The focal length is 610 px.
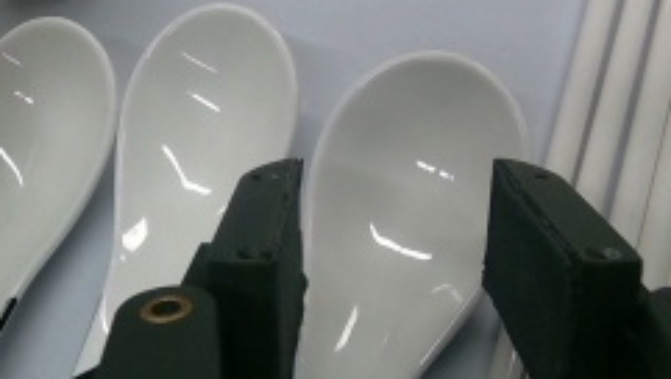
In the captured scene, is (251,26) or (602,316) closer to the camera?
(602,316)

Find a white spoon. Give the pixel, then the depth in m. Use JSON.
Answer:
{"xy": [405, 185], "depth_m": 0.122}

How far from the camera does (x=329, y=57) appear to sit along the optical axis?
0.526 ft

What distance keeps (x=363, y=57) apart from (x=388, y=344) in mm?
76

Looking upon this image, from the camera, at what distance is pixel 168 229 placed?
0.438 ft

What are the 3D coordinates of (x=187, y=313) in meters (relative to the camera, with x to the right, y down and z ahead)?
(-0.016, 0.014, 0.067)

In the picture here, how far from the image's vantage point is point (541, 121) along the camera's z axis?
14.0 cm

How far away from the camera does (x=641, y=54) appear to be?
0.14 m

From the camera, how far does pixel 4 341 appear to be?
13.7cm

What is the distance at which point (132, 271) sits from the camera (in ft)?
0.43

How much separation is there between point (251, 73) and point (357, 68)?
31 millimetres

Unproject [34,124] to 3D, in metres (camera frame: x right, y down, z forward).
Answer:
(-0.075, -0.016, 0.151)

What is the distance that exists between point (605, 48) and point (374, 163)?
68mm

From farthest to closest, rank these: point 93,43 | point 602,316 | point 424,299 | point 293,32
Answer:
point 293,32, point 93,43, point 424,299, point 602,316

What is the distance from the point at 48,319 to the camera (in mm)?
138

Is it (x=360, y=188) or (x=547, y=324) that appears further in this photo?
(x=360, y=188)

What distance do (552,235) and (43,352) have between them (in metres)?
0.11

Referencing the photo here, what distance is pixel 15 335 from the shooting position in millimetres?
138
